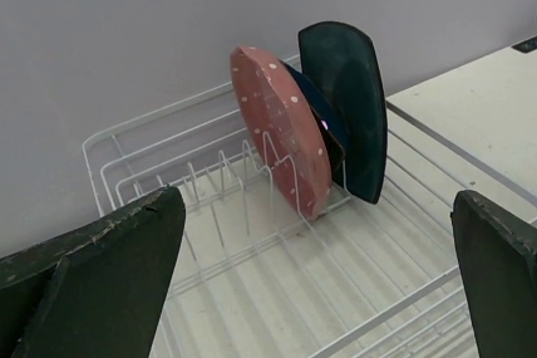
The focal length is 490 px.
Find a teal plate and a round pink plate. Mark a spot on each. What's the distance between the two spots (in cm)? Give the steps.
Teal plate: pixel (338, 55), depth ≈ 50.7 cm
Round pink plate: pixel (276, 114), depth ≈ 47.1 cm
Gap across the image ≈ 8.6 cm
Depth gap = 50.7 − 47.1 = 3.6 cm
Straight-line distance = √(gap across the image² + depth gap²) = √(8.6² + 3.6²) = 9.3 cm
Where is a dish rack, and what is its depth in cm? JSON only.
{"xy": [294, 315], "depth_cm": 45.6}
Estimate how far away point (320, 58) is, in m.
0.553
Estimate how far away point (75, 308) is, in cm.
9.1
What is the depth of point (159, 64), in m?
0.565
